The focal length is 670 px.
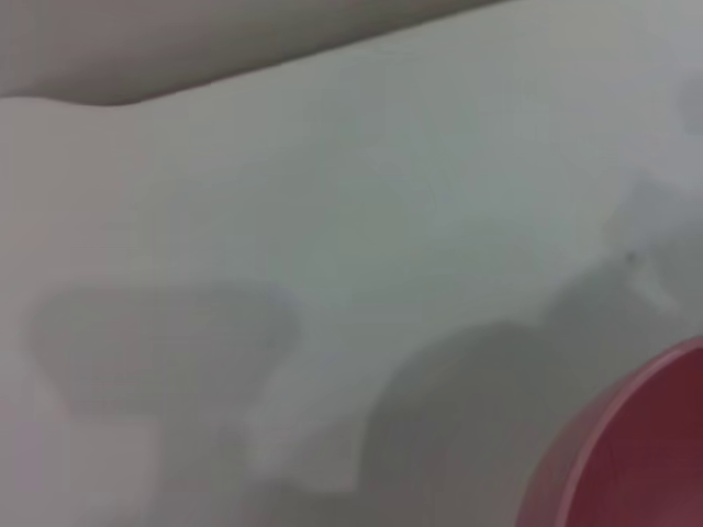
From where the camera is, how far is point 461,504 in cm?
28.5

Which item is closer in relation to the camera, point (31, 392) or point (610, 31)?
point (31, 392)

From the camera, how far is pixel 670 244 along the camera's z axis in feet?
1.136

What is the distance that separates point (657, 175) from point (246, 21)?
0.785ft

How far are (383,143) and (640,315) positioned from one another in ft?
0.513

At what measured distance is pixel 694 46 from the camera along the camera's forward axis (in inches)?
16.00

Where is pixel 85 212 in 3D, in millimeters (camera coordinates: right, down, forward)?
(-128, -27, 334)

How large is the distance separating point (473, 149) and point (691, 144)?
12.2 centimetres

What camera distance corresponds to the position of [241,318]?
31.5 centimetres

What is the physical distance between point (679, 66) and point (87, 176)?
340 millimetres

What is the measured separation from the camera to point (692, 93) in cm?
39.0

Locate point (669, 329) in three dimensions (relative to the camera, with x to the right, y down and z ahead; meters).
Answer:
(0.157, 0.031, 0.326)

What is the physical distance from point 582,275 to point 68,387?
248mm

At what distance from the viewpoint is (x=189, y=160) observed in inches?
13.77

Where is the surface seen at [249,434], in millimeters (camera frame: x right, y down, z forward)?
(-41, 73, 292)

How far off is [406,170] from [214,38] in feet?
0.433

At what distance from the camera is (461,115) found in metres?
0.373

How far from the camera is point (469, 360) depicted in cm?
31.3

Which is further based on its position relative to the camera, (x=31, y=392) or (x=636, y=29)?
(x=636, y=29)

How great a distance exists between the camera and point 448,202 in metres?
0.349
